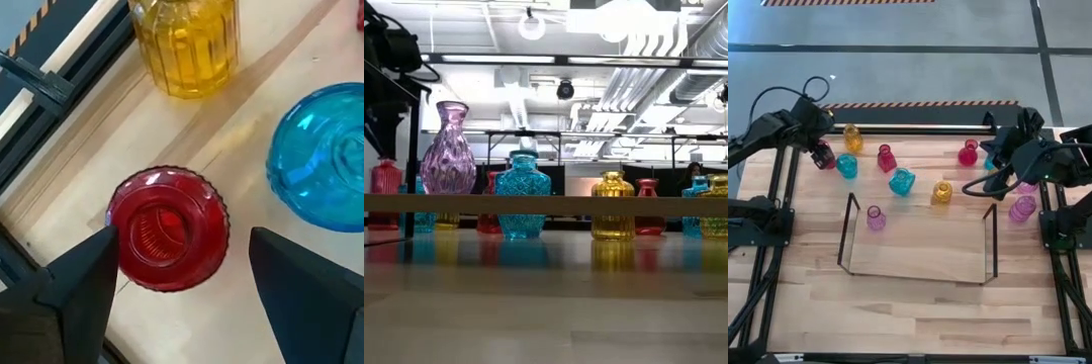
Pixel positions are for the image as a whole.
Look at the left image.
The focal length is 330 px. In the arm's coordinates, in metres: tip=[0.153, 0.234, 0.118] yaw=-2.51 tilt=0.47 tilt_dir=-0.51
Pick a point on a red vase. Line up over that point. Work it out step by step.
Red vase: pixel (168, 228)
Spot straight below the gripper: (189, 241)
Error right in the image: about -0.006 m
Error up in the image: about 0.005 m
Image right, in the arm's axes = (cos(yaw), sin(yaw)) = (cos(-2.51), sin(-2.51)) = (-0.807, -0.590)
Image up, in the arm's axes = (-sin(yaw), cos(yaw)) = (0.590, -0.807)
Move = error right * image right + error up * image up = -0.006 * (-0.807, -0.590) + 0.005 * (0.590, -0.807) = (0.008, 0.000) m
Goal = tip + move = (0.153, 0.234) + (0.008, 0.000) = (0.161, 0.234) m
Distance to move = sqrt(0.008^2 + 0.000^2) = 0.008 m
Lined up to begin with (within 0.02 m)? 0.008 < 0.02, so yes
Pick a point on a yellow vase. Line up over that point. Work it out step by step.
Yellow vase: pixel (186, 43)
Spot straight below the gripper: (189, 241)
Error right in the image: about -0.006 m
Error up in the image: about 0.094 m
Image right, in the arm's axes = (cos(yaw), sin(yaw)) = (cos(-2.51), sin(-2.51)) = (-0.807, -0.590)
Image up, in the arm's axes = (-sin(yaw), cos(yaw)) = (0.590, -0.807)
Move = error right * image right + error up * image up = -0.006 * (-0.807, -0.590) + 0.094 * (0.590, -0.807) = (0.060, -0.072) m
Goal = tip + move = (0.153, 0.234) + (0.060, -0.072) = (0.213, 0.162) m
Distance to move = sqrt(0.060^2 + (-0.072)^2) = 0.094 m
Lined up to begin with (within 0.02 m)? 0.094 >= 0.02, so no
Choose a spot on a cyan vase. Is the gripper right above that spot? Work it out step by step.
Cyan vase: pixel (350, 153)
Spot straight below the gripper: (189, 241)
Error right in the image: about 0.064 m
Error up in the image: about 0.034 m
Image right, in the arm's axes = (cos(yaw), sin(yaw)) = (cos(-2.51), sin(-2.51)) = (-0.807, -0.590)
Image up, in the arm's axes = (-sin(yaw), cos(yaw)) = (0.590, -0.807)
Move = error right * image right + error up * image up = 0.064 * (-0.807, -0.590) + 0.034 * (0.590, -0.807) = (-0.032, -0.065) m
Goal = tip + move = (0.153, 0.234) + (-0.032, -0.065) = (0.121, 0.169) m
Distance to move = sqrt((-0.032)^2 + (-0.065)^2) = 0.072 m
Lined up (within 0.02 m)? 0.072 >= 0.02, so no
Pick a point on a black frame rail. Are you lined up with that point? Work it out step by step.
Black frame rail: pixel (22, 147)
Spot straight below the gripper: (189, 241)
Error right in the image: about -0.140 m
Error up in the image: about 0.057 m
Image right, in the arm's axes = (cos(yaw), sin(yaw)) = (cos(-2.51), sin(-2.51)) = (-0.807, -0.590)
Image up, in the arm's axes = (-sin(yaw), cos(yaw)) = (0.590, -0.807)
Move = error right * image right + error up * image up = -0.140 * (-0.807, -0.590) + 0.057 * (0.590, -0.807) = (0.147, 0.037) m
Goal = tip + move = (0.153, 0.234) + (0.147, 0.037) = (0.300, 0.271) m
Distance to move = sqrt(0.147^2 + 0.037^2) = 0.152 m
Lined up (within 0.02 m)? 0.152 >= 0.02, so no
